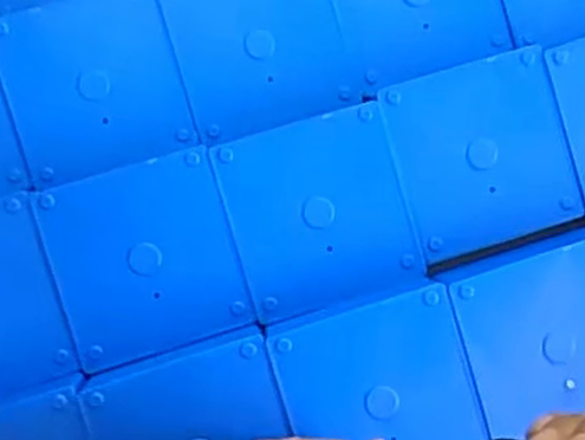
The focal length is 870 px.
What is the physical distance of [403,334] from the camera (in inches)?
16.43

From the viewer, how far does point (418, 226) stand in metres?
0.45

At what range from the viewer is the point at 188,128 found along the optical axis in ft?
1.54

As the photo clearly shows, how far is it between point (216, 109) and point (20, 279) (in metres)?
0.13

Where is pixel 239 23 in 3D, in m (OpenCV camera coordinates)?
(-0.028, -0.105, 0.465)

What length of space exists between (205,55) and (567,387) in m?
0.25

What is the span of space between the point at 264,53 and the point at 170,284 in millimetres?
133

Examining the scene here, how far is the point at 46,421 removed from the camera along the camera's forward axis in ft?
1.33

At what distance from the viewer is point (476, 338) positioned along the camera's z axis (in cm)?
41.8

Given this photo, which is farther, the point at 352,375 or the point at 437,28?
the point at 437,28

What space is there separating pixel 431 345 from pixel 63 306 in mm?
182

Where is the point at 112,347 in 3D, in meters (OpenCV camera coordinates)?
(-0.090, 0.064, 0.441)

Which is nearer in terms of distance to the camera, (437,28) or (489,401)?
(489,401)

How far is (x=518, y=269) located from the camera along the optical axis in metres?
0.42

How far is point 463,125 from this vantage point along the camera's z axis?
1.464 feet

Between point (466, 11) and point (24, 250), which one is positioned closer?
point (24, 250)

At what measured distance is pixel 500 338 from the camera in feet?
1.38

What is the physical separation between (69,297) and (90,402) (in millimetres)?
57

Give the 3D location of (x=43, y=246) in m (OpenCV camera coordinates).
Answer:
(-0.122, 0.013, 0.433)

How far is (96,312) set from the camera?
17.23 inches

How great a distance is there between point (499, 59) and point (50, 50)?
0.763 feet
